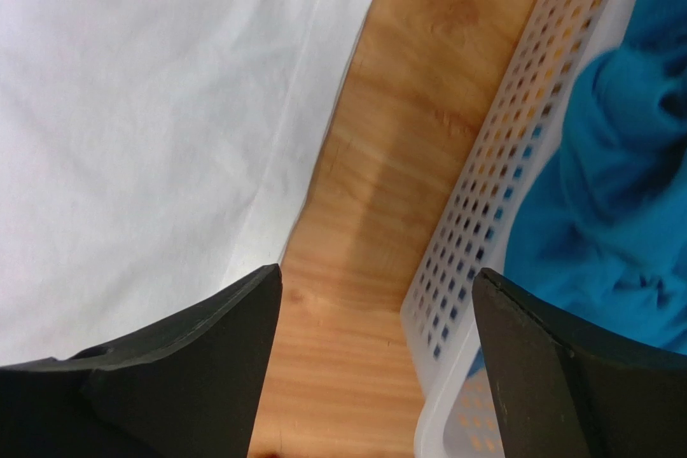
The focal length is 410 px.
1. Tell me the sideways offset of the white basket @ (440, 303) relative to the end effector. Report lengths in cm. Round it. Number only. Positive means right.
3
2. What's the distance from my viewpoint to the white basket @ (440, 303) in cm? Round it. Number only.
22
